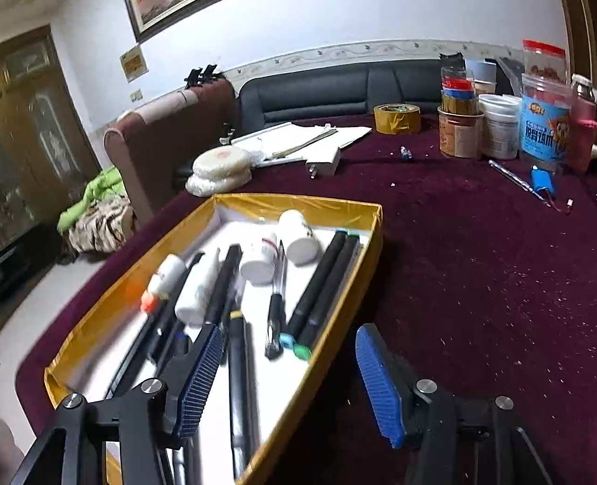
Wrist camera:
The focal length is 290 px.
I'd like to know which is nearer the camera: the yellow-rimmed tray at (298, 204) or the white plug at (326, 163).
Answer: the yellow-rimmed tray
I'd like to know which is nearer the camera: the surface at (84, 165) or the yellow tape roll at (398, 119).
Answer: the yellow tape roll at (398, 119)
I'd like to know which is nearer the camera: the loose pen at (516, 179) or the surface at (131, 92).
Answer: the loose pen at (516, 179)
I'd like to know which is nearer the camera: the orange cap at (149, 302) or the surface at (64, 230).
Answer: the orange cap at (149, 302)
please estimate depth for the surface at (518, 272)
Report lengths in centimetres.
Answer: 21.7 centimetres
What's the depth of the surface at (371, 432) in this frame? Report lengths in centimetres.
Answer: 14.7 centimetres
